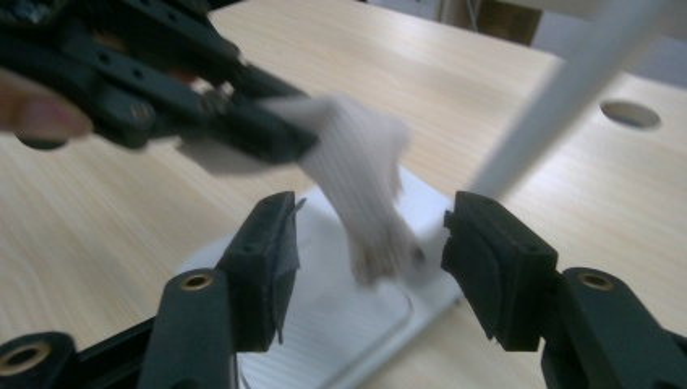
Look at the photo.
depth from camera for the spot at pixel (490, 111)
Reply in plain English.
Maybe 0.343m.
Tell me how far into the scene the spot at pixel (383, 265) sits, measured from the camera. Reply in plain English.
Depth: 0.138m.
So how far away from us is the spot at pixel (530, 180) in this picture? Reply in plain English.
That's 0.276m.
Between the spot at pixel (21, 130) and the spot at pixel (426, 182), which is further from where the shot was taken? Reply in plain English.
I think the spot at pixel (426, 182).
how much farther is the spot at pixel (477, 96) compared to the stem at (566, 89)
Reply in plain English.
About 0.267m.
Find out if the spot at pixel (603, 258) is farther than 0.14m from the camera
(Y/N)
Y
